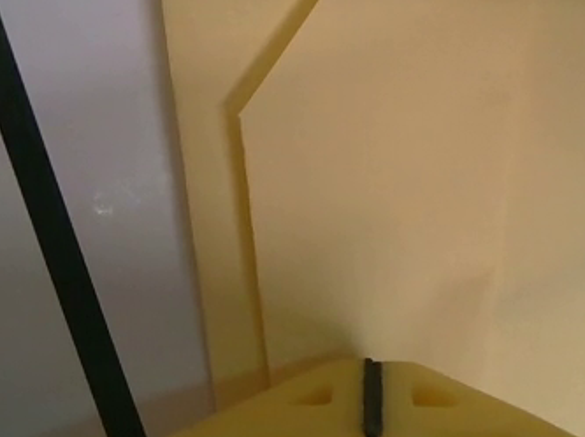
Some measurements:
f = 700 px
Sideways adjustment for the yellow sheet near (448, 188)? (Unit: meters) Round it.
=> 0.01 meters right.
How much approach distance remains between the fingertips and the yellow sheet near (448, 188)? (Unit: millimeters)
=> ~23 millimeters.
